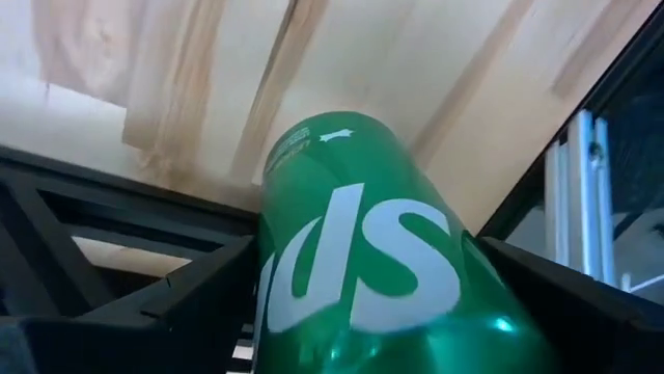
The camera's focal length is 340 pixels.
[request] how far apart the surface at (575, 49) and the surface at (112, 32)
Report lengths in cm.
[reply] Roughly 19.5 centimetres.
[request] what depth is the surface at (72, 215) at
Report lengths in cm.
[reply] 14.0 centimetres or so.
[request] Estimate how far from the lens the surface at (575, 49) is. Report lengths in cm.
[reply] About 15.3 centimetres.
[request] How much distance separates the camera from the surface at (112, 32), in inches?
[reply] It's roughly 4.8 inches from the lens.
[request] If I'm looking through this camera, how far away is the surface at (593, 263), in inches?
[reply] 5.9 inches, roughly.
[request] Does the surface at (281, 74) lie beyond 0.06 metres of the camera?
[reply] Yes
